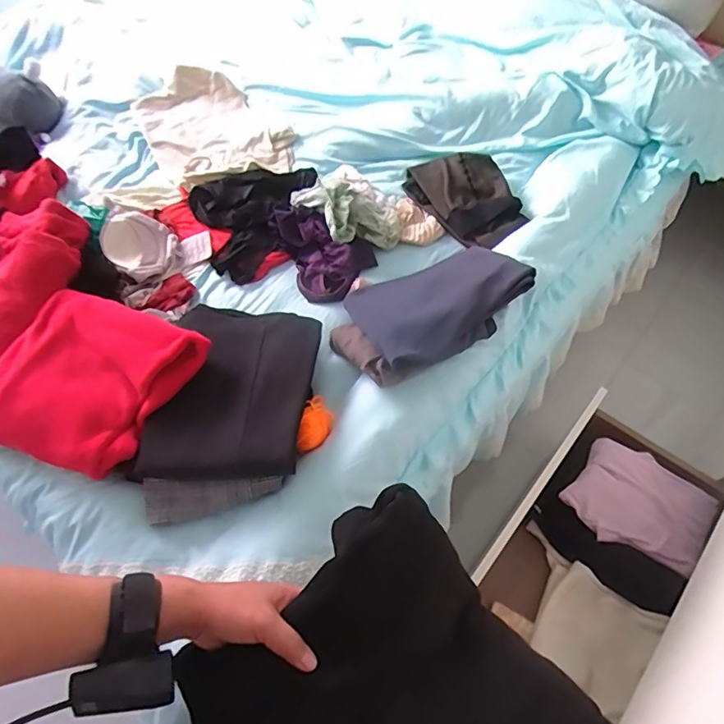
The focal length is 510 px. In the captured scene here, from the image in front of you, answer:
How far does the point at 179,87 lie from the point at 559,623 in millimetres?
1525

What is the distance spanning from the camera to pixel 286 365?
818mm

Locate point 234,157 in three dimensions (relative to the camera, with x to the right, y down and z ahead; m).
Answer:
(-0.295, -0.474, 1.188)

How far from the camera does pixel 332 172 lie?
1163mm

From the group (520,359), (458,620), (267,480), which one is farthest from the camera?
(520,359)

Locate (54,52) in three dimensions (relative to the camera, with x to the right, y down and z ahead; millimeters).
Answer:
(-844, -849, 1410)

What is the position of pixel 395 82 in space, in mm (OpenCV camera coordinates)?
(88, -738, 1355)

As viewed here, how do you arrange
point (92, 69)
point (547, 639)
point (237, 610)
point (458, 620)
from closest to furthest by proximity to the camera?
point (237, 610) → point (458, 620) → point (547, 639) → point (92, 69)

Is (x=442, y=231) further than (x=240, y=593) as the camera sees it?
Yes

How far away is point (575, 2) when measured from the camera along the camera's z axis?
1.319 m

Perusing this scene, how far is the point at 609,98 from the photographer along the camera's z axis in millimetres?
1200

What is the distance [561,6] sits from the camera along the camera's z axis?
4.318 ft

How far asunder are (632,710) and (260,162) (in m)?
1.294

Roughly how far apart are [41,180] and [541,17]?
1.283 metres

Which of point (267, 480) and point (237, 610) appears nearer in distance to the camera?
point (237, 610)

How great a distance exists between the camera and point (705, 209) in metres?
1.947

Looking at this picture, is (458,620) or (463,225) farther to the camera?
(463,225)

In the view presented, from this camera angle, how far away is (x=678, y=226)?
2.035 metres

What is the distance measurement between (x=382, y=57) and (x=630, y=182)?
0.772 meters

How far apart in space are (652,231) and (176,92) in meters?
1.221

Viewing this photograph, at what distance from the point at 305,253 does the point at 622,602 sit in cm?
99.7

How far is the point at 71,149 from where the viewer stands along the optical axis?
48.55 inches

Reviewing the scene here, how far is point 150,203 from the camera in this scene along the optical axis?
1120 millimetres
